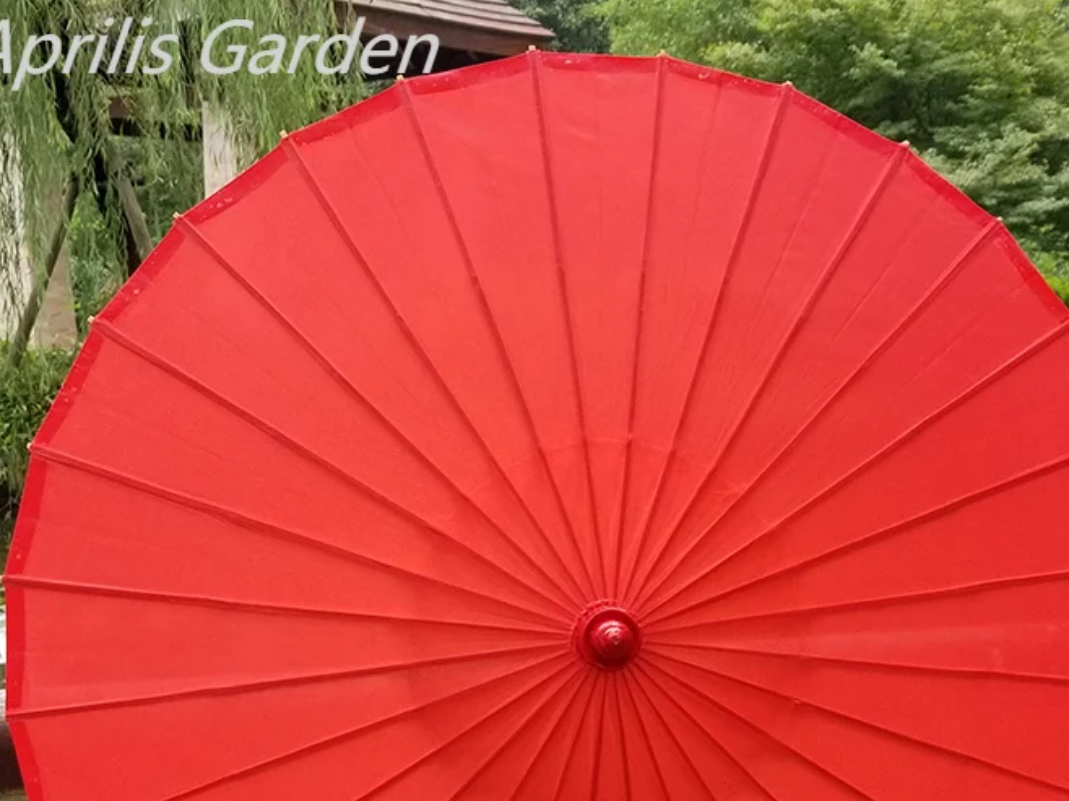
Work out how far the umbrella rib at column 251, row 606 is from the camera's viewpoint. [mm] 1349 millimetres
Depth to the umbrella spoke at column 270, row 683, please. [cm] 135.2 centimetres
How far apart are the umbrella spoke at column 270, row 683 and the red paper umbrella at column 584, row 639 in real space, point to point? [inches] 8.7 inches
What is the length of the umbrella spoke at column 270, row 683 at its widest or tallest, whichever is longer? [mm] 377 millimetres
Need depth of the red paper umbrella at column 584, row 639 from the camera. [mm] 1341 millimetres
